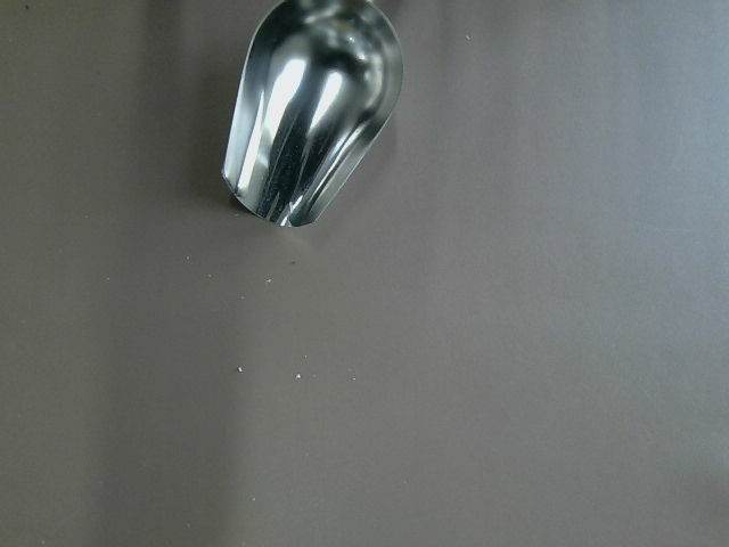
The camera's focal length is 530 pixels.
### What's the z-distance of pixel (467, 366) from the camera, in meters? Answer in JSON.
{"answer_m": 0.364}

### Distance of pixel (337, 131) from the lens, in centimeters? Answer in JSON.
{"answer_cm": 33.8}

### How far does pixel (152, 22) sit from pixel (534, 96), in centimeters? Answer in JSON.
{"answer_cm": 26.8}

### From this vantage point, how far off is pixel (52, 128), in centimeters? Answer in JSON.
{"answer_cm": 35.1}

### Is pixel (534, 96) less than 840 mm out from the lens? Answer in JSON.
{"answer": true}

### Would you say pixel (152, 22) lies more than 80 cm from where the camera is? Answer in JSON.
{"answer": false}

